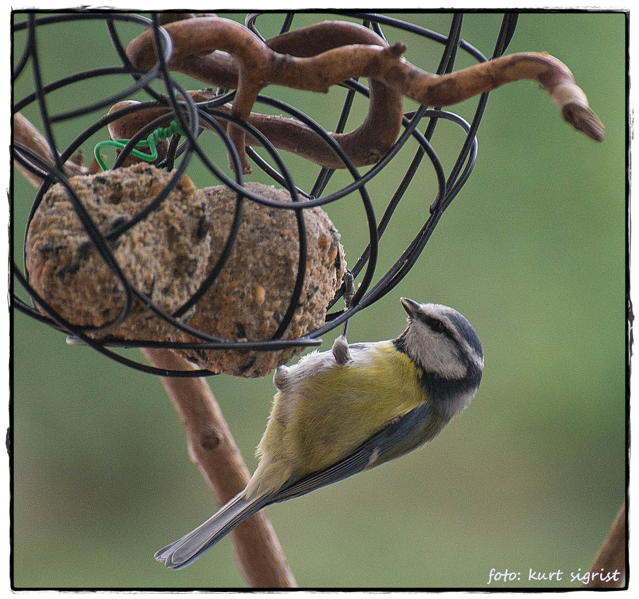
Before I go further, how long is the bird (centimeters)? Answer: Estimated 12.2 cm.
Would you say the bird is wider than 6 cm? Answer: no
How far does the camera sit from the bird (centimeters)? Answer: Roughly 30.4 cm.
